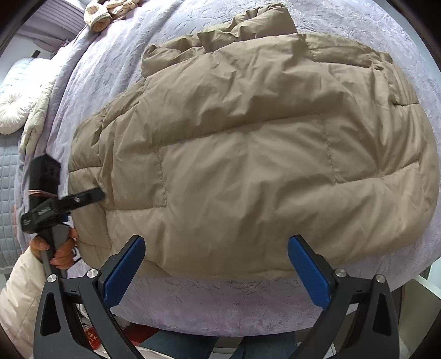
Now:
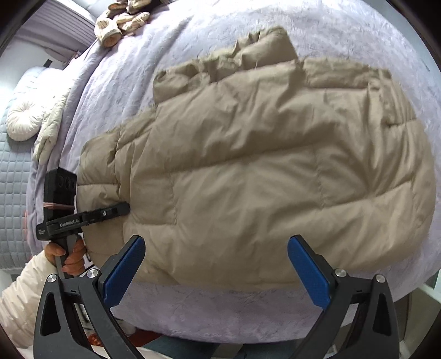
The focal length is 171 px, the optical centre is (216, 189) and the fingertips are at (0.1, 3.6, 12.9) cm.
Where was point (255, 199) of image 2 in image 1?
[260, 171]
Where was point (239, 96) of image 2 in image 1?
[237, 63]
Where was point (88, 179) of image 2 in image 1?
[76, 164]
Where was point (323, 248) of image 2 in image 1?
[336, 229]
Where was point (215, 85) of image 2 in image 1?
[210, 54]
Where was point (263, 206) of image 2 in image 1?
[269, 179]
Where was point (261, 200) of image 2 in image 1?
[267, 172]
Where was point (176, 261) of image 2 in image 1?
[167, 250]
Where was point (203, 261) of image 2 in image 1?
[199, 247]
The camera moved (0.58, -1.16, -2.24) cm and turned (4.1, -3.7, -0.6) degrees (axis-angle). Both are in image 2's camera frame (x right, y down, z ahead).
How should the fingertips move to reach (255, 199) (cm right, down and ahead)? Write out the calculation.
In image 1: (260, 171)
Lens distortion: small
Without the rotation = (260, 171) rotated by (-4.1, 3.7, 0.6) degrees = (272, 184)
Disparity in x = 272 - 255 = 17 px
Pixels from centre = 272 - 216 = 56 px
Depth = (focal length * move right - pixels from centre * move ahead) / disparity = (171 * 0.58 - 56 * (-2.24)) / 17 = (99.18 - (-125.44)) / 17 = 224.62 / 17 = 13.2 cm
Right of the camera = (x - centre x) * depth / focal length = (255 - 216) * 13.2 / 171 = 3.0 cm
Down from the camera = (y - centre y) * depth / focal length = (199 - 189) * 13.2 / 171 = 0.8 cm
From the fingertips = (right, down, depth) - fingertips = (3.0, 0.8, 13.2) - (0.1, 3.6, 12.9) = (2.9, -2.8, 0.3) cm
Between the fingers? no
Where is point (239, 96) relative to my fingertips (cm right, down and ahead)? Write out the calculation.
In image 1: (237, 63)
Lens distortion: too large to triangulate
Depth by eye: about 14.6 cm
Right of the camera: about 2.2 cm
Down from the camera: about -8.9 cm
From the fingertips = (right, down, depth) - fingertips = (2.2, -8.9, 14.6) - (0.1, 3.6, 12.9) = (2.1, -12.5, 1.7) cm
Between the fingers? no
